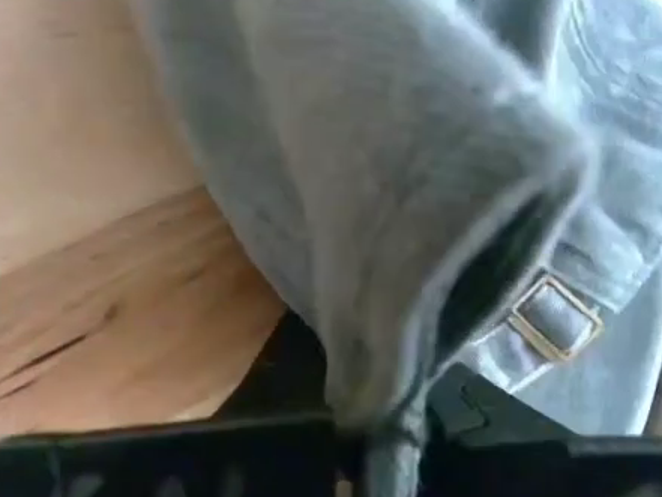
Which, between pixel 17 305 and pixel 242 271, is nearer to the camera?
pixel 17 305

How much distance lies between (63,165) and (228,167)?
27mm

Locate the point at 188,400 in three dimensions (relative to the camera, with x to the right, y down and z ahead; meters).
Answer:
(-0.030, 0.032, 0.101)

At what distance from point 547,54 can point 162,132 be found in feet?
0.305

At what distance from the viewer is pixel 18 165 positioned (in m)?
0.076

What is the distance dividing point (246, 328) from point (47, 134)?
0.053 meters

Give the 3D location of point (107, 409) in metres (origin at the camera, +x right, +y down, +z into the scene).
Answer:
(-0.043, 0.031, 0.092)

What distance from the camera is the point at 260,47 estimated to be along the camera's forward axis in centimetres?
8.4

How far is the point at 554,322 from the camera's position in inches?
5.10

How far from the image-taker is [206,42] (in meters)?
0.083

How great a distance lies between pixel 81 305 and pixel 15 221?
0.71 inches

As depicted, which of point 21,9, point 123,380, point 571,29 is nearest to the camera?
point 21,9

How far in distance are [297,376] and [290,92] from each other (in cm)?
4.8

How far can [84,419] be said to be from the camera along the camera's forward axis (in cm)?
9.0

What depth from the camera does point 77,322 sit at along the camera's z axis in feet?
0.282

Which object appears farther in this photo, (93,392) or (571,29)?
(571,29)

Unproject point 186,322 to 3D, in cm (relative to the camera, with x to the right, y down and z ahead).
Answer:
(-2.9, 1.5, 9.8)

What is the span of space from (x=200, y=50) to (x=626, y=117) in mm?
110

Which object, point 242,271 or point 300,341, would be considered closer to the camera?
point 300,341

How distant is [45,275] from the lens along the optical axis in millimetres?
81

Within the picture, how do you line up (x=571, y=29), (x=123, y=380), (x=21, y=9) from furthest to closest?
1. (x=571, y=29)
2. (x=123, y=380)
3. (x=21, y=9)

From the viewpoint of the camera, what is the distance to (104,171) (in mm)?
83

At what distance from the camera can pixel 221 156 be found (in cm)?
9.0
